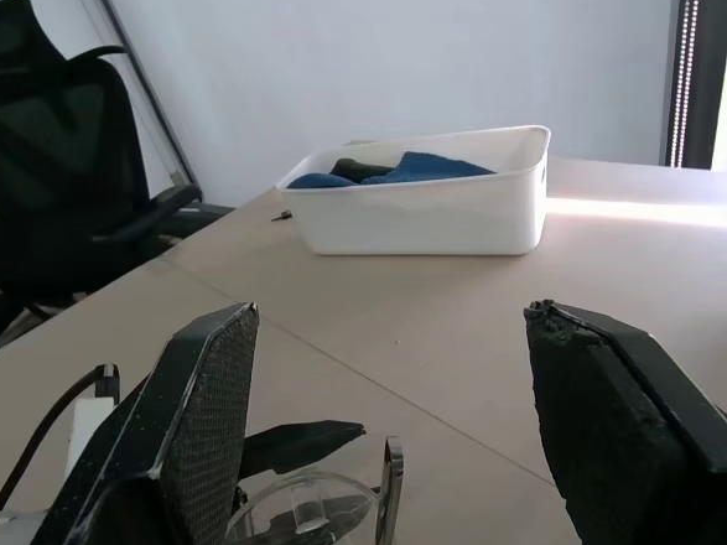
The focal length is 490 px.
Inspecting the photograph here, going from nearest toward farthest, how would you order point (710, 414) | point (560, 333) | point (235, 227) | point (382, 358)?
point (710, 414), point (560, 333), point (382, 358), point (235, 227)

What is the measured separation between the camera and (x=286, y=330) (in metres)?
0.45

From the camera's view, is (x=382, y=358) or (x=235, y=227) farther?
(x=235, y=227)

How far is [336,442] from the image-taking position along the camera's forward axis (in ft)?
0.86

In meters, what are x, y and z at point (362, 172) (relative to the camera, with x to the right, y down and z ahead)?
(-0.002, -0.107, 0.524)

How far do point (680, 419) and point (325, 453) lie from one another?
221mm

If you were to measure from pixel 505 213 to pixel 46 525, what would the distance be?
16.27 inches

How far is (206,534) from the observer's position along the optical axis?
0.07 meters

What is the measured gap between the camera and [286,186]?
0.54m

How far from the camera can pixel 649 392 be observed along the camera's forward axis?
65mm

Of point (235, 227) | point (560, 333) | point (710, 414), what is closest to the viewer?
point (710, 414)

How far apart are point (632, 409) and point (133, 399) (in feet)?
0.22

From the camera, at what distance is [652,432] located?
0.201 feet

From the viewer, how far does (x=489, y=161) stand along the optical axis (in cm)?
49.1

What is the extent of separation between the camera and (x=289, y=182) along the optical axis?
543 millimetres

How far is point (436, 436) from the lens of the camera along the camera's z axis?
0.31 meters

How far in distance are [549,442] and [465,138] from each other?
45.7 cm

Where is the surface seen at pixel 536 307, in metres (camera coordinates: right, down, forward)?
(0.034, 0.007, 0.096)

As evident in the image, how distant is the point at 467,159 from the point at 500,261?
0.389ft

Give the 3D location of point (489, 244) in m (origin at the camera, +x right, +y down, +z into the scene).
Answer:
(0.115, -0.026, 0.453)

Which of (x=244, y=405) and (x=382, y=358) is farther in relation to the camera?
(x=382, y=358)

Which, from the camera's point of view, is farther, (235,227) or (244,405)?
(235,227)

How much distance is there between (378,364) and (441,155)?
0.25m
